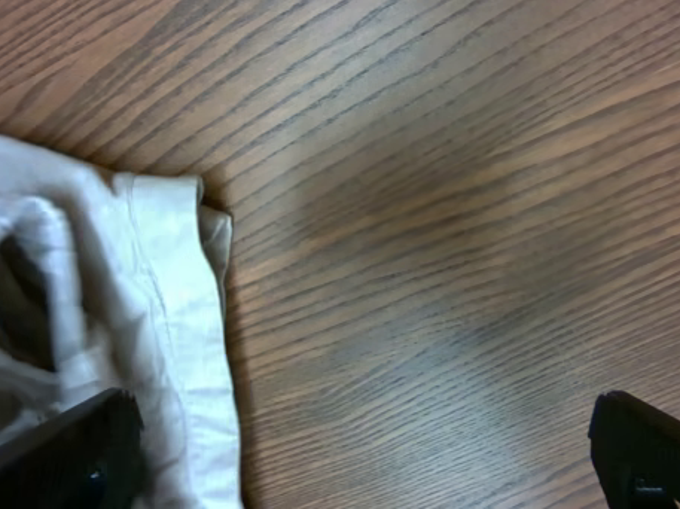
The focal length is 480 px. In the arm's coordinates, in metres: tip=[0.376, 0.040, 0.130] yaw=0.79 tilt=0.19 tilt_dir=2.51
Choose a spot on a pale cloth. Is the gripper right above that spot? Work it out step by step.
Pale cloth: at (20, 223)
Going straight down, the gripper lands at: (374, 243)
Gap right in the image ≈ -0.162 m
Gap up in the image ≈ 0.010 m
Image right, in the arm's axes = (cos(yaw), sin(yaw)) = (cos(0.79), sin(0.79)) = (0.704, 0.710)
Image up, in the arm's axes = (-sin(yaw), cos(yaw)) = (-0.710, 0.704)
Move = gap right × image right + gap up × image up = -0.162 × (0.704, 0.710) + 0.010 × (-0.710, 0.704) = (-0.121, -0.108) m
Goal = tip + move = (0.376, 0.040) + (-0.121, -0.108) = (0.255, -0.068) m
Length of the move = √((-0.121)² + (-0.108)²) = 0.162 m
Lined up (within 0.02 m)? 0.162 ≥ 0.02, so no
